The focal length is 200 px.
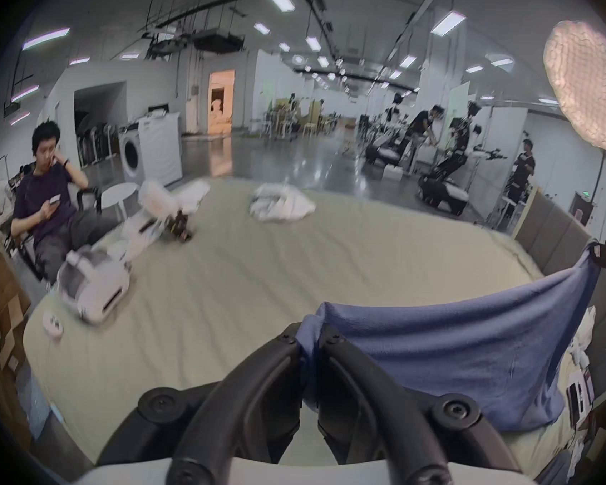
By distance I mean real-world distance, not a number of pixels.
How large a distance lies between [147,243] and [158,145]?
1947mm

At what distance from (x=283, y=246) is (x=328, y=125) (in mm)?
6445

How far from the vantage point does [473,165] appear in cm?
245.5

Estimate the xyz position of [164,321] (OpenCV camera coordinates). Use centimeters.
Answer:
(-28.6, 16.3, 33.6)

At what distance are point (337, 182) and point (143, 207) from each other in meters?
2.481

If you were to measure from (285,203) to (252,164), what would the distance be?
2823 millimetres

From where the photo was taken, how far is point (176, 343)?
0.305 m

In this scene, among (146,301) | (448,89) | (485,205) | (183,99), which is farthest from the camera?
(183,99)

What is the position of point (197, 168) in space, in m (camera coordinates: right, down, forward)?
(-1.775, -1.218, 2.950)

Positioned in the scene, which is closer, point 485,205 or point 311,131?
point 485,205

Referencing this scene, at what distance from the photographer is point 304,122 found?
5.788 m

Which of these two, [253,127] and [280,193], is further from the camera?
[253,127]

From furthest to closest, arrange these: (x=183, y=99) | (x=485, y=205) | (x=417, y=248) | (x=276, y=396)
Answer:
1. (x=183, y=99)
2. (x=485, y=205)
3. (x=417, y=248)
4. (x=276, y=396)

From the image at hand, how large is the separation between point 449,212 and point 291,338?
288.3 cm

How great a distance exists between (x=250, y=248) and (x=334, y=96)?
675.1cm

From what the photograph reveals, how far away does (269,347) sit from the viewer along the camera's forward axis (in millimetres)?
84

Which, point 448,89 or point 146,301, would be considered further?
point 448,89

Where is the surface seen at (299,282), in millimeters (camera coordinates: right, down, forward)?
(-8, 92, 468)

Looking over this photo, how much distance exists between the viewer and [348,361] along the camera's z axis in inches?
2.83

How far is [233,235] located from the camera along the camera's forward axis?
1.952 feet

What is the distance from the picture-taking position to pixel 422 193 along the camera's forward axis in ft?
7.807

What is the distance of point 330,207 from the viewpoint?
812mm

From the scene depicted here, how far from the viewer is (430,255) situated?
601 millimetres
